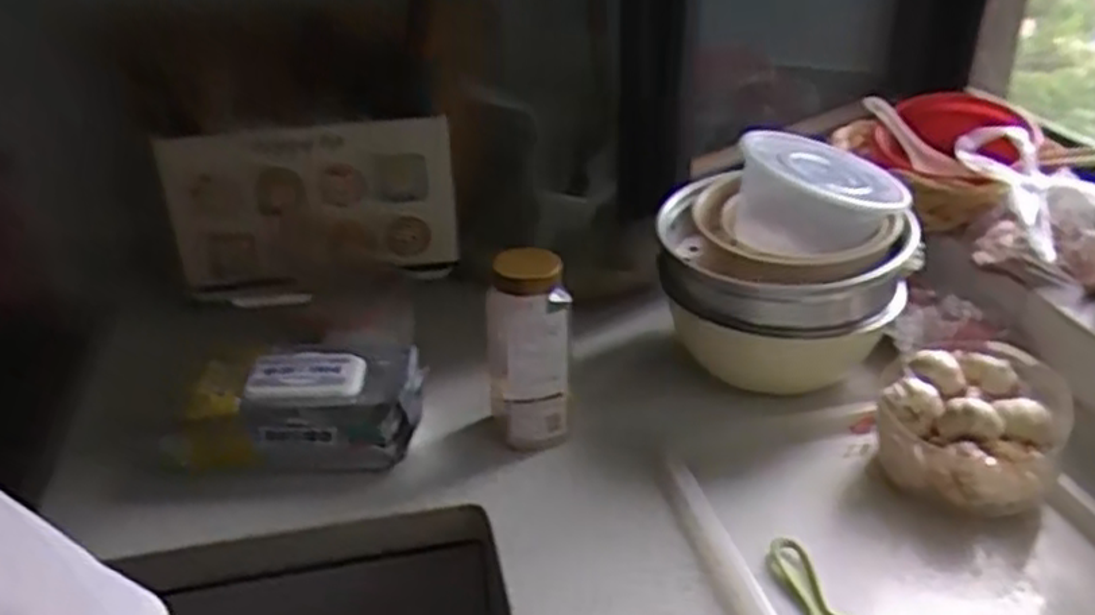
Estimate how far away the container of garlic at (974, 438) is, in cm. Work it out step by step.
Endpoints: (876, 428), (1072, 428)
Actual size ≈ 18.3 cm
Size in the image = 1072 − 876 = 196 px
Focal length ≈ 890 px
Depth = focal length × actual size ÷ size in the image = 890 × 18.3 ÷ 196 = 83.1 cm
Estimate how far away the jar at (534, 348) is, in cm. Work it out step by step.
Endpoints: (528, 247), (528, 450)
Actual size ≈ 20.1 cm
Size in the image = 450 − 247 = 203 px
Depth = focal length × actual size ÷ size in the image = 890 × 20.1 ÷ 203 = 88.1 cm
